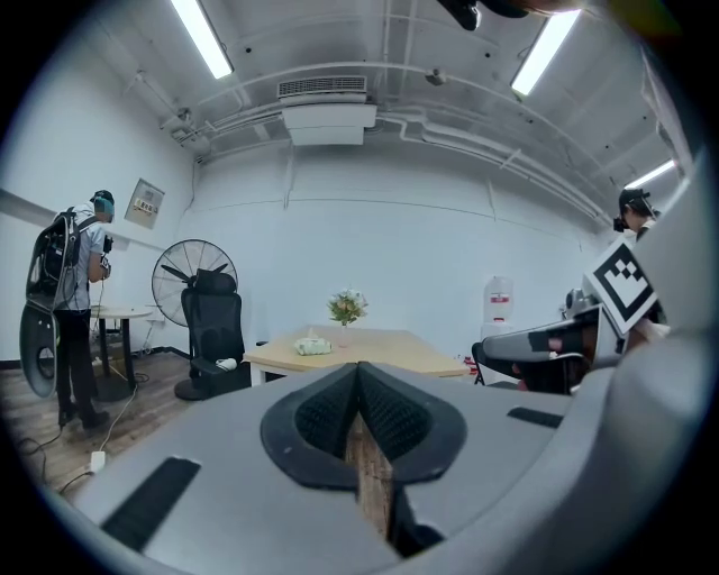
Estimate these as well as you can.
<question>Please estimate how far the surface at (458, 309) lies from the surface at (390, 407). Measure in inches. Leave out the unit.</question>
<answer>75</answer>
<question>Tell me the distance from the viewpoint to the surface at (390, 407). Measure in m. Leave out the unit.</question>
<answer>0.08</answer>
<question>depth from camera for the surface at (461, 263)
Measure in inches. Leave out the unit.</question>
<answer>67</answer>
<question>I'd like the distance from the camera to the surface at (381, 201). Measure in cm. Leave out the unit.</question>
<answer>179</answer>
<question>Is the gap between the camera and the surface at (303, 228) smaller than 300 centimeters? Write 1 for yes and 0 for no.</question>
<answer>1</answer>
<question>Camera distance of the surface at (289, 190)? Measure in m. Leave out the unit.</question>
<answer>1.83</answer>
